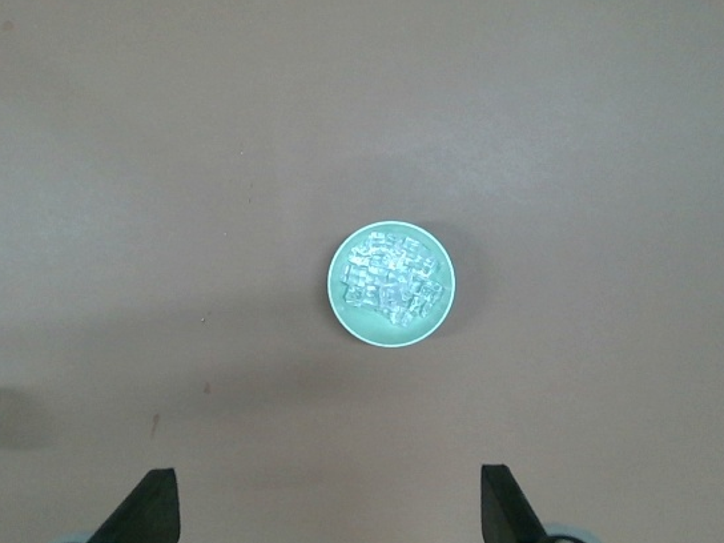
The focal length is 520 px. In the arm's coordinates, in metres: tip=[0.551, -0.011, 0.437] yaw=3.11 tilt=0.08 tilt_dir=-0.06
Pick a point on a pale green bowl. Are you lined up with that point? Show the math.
Pale green bowl: pixel (362, 322)
Going straight down, the gripper lands at: (379, 299)
Error right in the picture ~ -0.019 m
Error up in the picture ~ -0.026 m
Picture right, in the arm's axes = (cos(yaw), sin(yaw)) = (cos(3.11), sin(3.11)) = (-1.000, 0.032)
Picture up, in the arm's axes = (-sin(yaw), cos(yaw)) = (-0.032, -1.000)
Move = error right * picture right + error up * picture up = -0.019 * (-1.000, 0.032) + (-0.026) * (-0.032, -1.000) = (0.020, 0.025) m
Goal = tip + move = (0.551, -0.011) + (0.020, 0.025) = (0.571, 0.014) m
Length of the move = sqrt(0.020**2 + 0.025**2) = 0.032 m
Lined up (within 0.02 m)? 0.032 >= 0.02, so no
